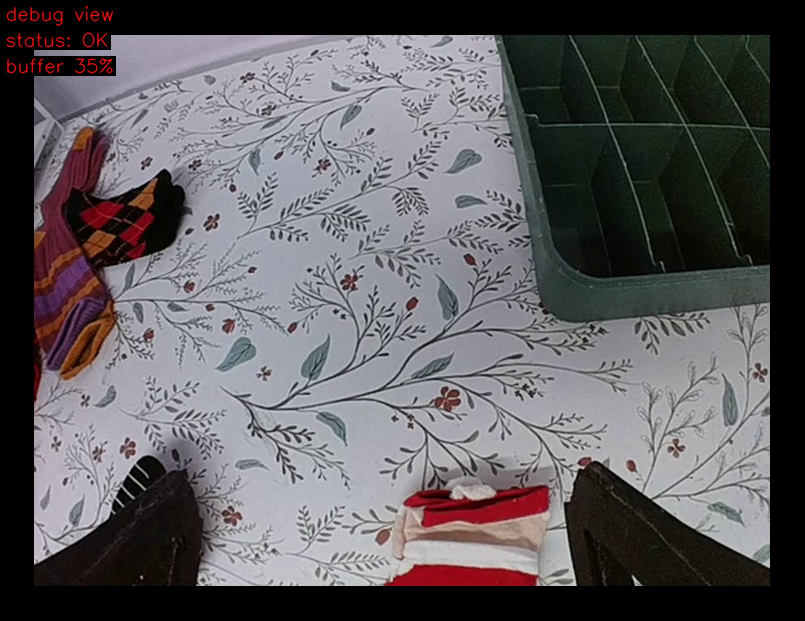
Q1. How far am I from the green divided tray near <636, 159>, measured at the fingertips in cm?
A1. 29.0 cm

